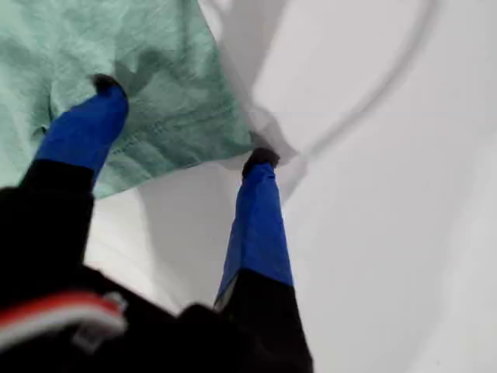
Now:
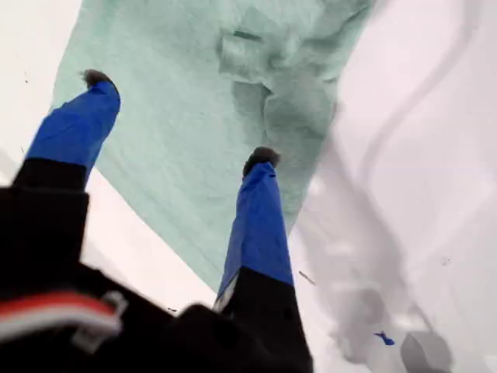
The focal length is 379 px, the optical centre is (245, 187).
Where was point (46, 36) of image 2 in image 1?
out of view
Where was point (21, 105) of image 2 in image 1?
out of view
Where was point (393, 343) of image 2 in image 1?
out of view
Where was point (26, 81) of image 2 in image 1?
out of view
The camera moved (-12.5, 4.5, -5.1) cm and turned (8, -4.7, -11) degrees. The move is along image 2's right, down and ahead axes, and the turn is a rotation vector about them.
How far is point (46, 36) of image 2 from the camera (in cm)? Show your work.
Match in image 1: out of view, so can't triangulate
Estimated depth ≈ 34.6 cm
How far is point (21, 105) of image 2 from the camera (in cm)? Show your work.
Match in image 1: out of view, so can't triangulate
Estimated depth ≈ 40.4 cm
